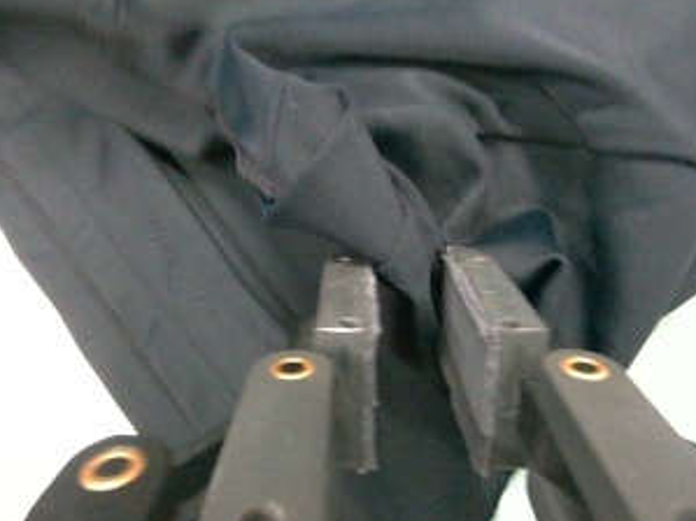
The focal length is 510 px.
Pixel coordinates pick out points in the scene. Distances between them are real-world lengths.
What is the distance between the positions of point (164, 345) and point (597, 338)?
9.7 cm

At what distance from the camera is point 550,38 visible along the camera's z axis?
0.352ft

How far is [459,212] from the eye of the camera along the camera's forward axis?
0.11 metres

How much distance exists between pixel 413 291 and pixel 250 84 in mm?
61

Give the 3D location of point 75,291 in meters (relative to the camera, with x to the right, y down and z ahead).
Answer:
(-0.080, 0.009, 0.151)

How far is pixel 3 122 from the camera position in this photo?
185 mm

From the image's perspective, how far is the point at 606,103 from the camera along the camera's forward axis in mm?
109

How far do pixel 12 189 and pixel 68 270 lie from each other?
47 mm

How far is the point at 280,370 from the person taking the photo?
0.224 ft

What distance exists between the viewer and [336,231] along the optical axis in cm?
9.7

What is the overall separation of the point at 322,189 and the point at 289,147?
0.02 metres

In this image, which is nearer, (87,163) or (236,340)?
(236,340)

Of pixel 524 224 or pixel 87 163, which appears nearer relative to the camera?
pixel 524 224

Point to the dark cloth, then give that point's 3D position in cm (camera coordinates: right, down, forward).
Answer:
(590, 124), at (5.5, -3.1, 11.2)

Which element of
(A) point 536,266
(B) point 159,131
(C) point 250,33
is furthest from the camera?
(B) point 159,131

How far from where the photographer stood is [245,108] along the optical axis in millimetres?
115

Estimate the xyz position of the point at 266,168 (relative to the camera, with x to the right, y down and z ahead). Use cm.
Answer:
(-1.7, -2.0, 11.0)

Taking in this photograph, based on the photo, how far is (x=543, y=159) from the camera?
0.12 metres
